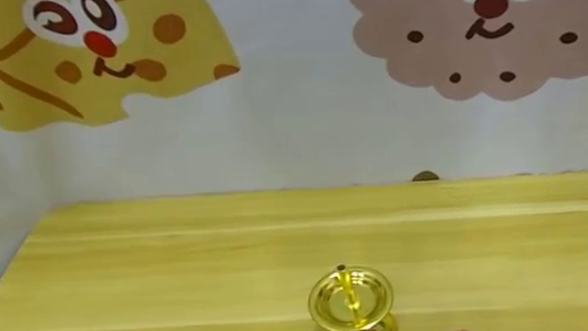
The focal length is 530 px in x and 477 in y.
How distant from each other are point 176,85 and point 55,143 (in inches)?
6.55

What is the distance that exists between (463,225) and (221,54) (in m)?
0.310

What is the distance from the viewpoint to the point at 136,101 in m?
0.589

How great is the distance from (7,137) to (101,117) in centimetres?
9.3

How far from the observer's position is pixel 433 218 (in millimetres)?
582

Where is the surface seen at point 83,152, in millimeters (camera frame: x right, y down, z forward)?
(-217, -12, 651)

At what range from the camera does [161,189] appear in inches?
27.30

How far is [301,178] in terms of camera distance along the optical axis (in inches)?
26.02

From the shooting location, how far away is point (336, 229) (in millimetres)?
600

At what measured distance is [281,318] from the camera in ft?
1.757

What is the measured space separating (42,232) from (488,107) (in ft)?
1.742

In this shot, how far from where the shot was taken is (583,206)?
543 millimetres

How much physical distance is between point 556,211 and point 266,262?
12.95 inches

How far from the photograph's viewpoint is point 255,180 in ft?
2.200

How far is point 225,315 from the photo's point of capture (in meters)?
0.554

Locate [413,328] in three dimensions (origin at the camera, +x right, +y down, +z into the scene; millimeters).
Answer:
(112, 174, 490)

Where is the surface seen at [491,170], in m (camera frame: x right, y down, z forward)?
(0.238, 0.004, 0.617)
